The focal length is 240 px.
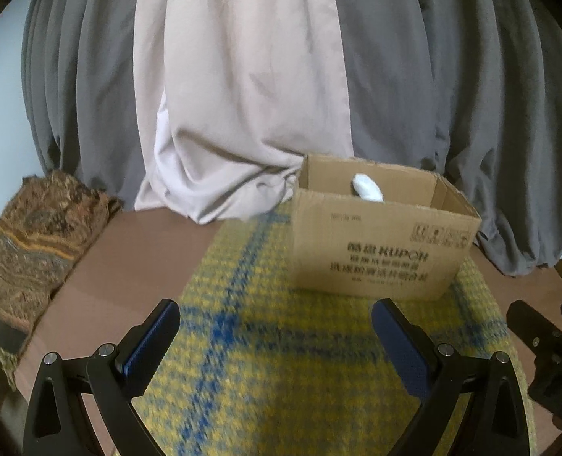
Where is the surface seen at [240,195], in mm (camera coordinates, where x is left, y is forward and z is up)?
(83, 474, 66)

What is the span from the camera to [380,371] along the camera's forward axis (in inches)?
8.35

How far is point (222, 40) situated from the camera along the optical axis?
0.30 meters

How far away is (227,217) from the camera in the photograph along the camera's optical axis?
1.557ft

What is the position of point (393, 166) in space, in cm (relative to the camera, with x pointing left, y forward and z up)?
(-17.8, 33.5, 9.8)

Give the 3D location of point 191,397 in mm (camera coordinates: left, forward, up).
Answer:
(93, 186, -177)

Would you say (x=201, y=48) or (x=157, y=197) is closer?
(x=201, y=48)

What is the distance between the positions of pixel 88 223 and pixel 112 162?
0.617 ft

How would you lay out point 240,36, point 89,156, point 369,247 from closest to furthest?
point 369,247 → point 240,36 → point 89,156

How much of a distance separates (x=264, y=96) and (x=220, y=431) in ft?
1.68

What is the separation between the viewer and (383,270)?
0.882ft

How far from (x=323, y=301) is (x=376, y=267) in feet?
0.28

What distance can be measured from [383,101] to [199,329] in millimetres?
500

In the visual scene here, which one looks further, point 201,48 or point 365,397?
point 201,48

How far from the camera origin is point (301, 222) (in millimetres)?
256

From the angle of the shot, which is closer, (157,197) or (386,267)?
(386,267)

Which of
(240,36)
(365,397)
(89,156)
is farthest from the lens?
(89,156)

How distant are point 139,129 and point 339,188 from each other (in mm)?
466

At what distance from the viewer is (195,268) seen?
35.8cm

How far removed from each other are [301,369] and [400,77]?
1.603 feet

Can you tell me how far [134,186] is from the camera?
560mm

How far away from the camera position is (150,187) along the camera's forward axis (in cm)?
52.3

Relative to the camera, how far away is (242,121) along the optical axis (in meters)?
0.40
